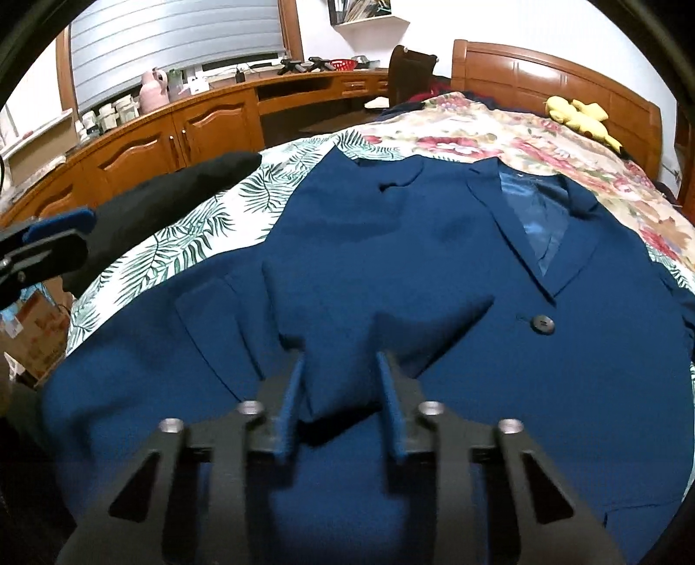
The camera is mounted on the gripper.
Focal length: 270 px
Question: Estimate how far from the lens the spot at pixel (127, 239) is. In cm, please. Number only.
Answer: 26.7

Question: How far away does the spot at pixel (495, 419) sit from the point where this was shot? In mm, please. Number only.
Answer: 105

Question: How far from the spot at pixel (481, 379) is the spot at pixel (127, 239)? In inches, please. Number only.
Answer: 15.8

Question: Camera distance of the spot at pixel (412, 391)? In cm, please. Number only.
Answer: 8.5

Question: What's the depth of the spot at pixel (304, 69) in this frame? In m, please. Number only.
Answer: 1.126

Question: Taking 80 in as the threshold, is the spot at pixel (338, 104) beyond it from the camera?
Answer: No

